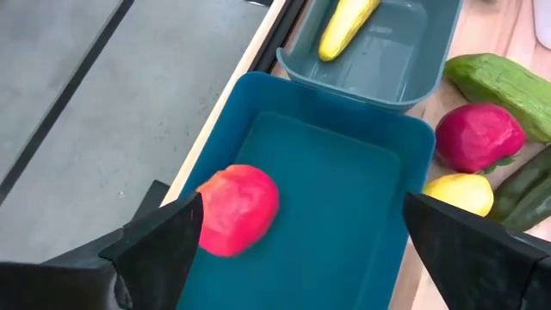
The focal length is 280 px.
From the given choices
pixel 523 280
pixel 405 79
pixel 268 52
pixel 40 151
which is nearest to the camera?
pixel 523 280

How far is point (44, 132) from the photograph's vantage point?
1371 millimetres

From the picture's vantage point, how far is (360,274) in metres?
0.264

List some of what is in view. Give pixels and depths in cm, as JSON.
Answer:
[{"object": "teal bin", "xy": [362, 184], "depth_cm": 28.8}]

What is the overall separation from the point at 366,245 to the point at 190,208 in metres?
0.221

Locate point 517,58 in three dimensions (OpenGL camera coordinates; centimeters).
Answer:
(27.0, 11.2, -31.1)

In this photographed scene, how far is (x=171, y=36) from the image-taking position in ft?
4.791

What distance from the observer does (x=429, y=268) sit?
92 mm

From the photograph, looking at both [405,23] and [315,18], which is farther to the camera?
[405,23]

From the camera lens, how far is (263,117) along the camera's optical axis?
325 millimetres

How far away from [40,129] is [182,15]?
925 mm

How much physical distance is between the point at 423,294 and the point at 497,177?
0.136 meters

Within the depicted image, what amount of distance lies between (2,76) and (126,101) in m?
0.802

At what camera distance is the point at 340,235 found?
0.907 feet

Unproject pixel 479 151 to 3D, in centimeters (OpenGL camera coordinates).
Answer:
(16.9, 0.5, -23.2)

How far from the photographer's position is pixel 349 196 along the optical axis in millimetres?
286

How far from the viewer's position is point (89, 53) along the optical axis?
4.895 ft
